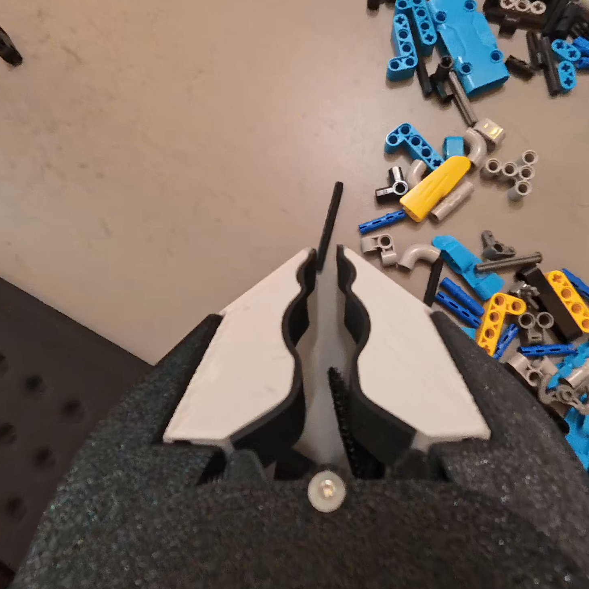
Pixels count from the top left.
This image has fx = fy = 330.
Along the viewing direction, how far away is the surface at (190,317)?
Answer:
17.6 centimeters
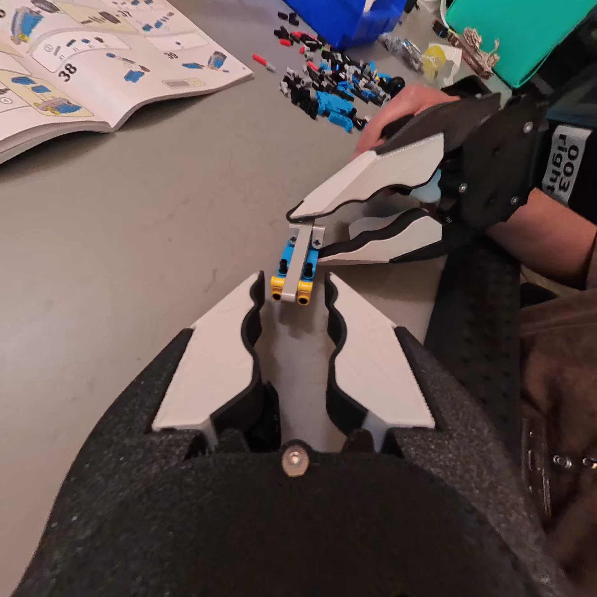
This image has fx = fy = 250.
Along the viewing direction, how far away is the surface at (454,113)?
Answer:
14.2 centimeters
